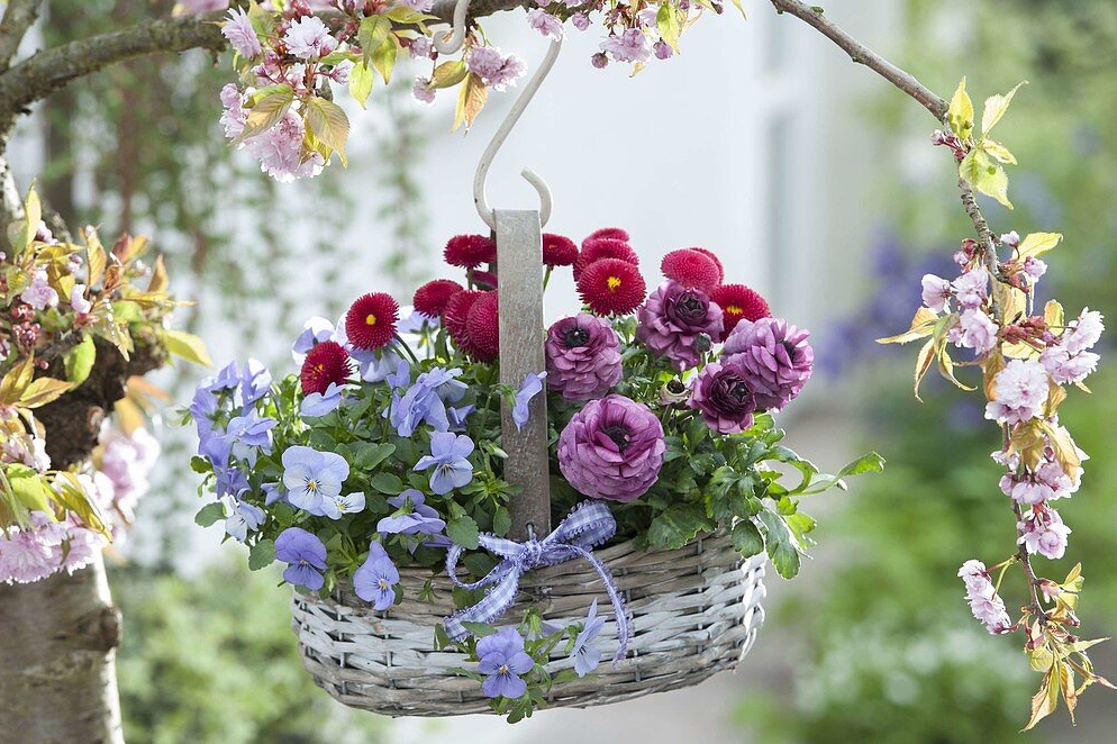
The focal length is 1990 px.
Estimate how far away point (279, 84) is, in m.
1.03
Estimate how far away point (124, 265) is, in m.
1.20
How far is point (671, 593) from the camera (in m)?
1.09
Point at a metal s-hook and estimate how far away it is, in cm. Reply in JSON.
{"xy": [512, 115], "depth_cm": 106.6}
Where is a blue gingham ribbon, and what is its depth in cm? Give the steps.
Position in the image: (533, 558)
Endpoints: (444, 619), (614, 533)
Apparent size = sqrt((614 - 444)^2 + (619 - 533)^2) = 191 px
Actual size ≈ 10.1 cm
Distance from the camera = focal length * actual size / apparent size = 1990 * 10.1 / 191 = 105.2 cm
